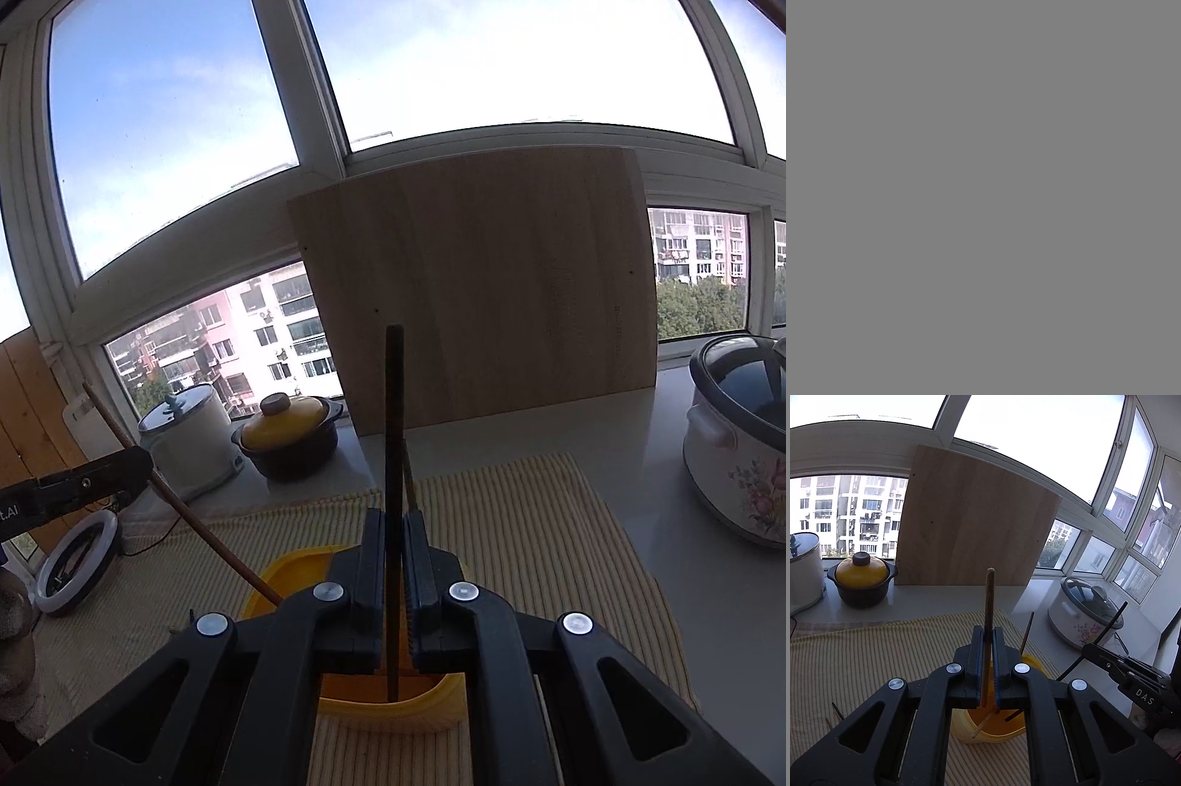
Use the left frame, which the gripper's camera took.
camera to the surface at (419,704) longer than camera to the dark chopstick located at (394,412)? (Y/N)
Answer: Y.
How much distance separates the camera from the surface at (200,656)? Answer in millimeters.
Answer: 50mm.
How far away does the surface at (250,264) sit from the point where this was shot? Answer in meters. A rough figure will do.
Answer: 0.57m.
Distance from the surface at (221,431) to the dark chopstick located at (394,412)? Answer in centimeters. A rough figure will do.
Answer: 59cm.
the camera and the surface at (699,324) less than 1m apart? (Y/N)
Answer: Y.
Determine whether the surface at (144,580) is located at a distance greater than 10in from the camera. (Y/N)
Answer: Y.
